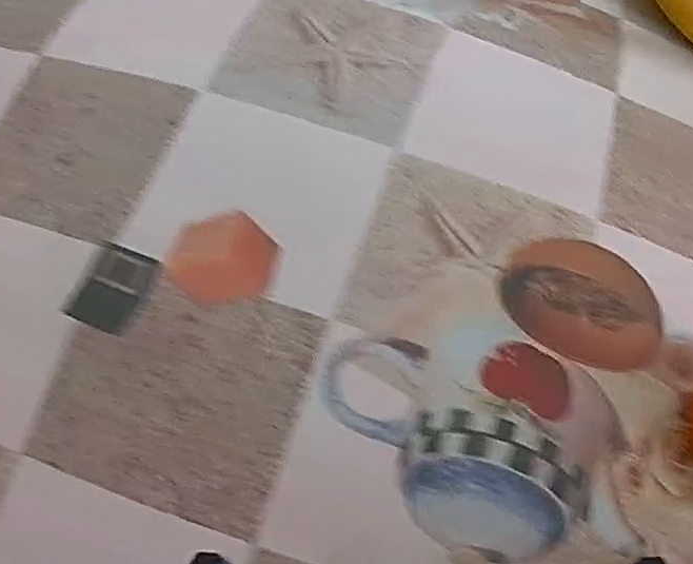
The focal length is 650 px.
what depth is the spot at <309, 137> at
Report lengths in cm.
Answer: 19.8
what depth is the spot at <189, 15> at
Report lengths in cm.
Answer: 21.9
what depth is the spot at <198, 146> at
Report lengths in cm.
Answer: 19.4
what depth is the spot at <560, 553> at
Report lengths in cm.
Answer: 14.7
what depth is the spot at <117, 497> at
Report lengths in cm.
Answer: 14.6
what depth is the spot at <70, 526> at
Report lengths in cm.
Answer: 14.2
